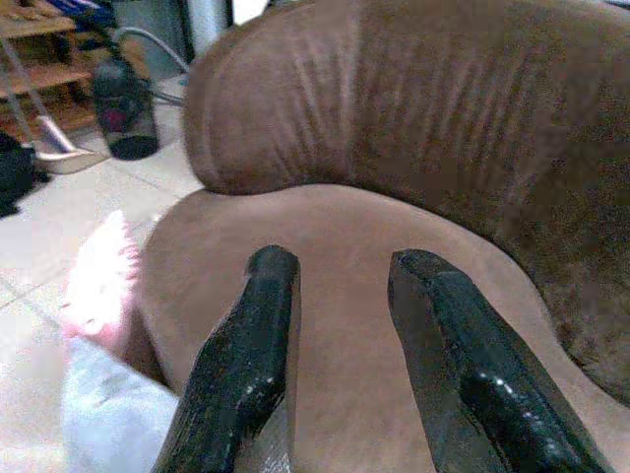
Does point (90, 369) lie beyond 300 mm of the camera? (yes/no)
yes

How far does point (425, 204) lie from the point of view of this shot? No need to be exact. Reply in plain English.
Point (425, 204) appears at a camera distance of 760 mm.

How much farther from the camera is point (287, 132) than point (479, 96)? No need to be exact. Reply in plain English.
The difference in camera distance, point (287, 132) minus point (479, 96), is 102 mm.

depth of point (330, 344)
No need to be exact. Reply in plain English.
The camera is separated from point (330, 344) by 489 mm.

